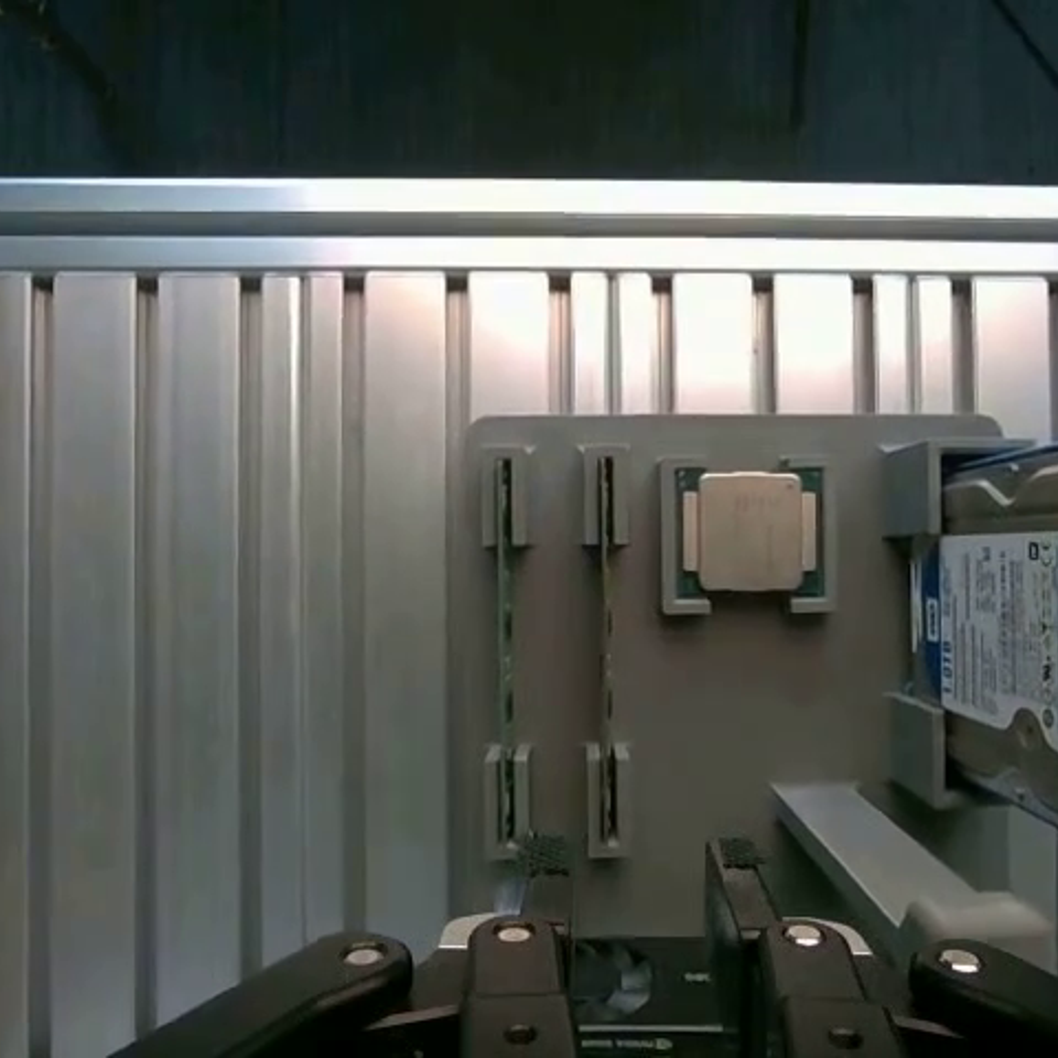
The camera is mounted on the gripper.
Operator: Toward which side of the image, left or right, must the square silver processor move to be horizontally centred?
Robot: Left
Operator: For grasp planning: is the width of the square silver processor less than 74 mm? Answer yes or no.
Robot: Yes
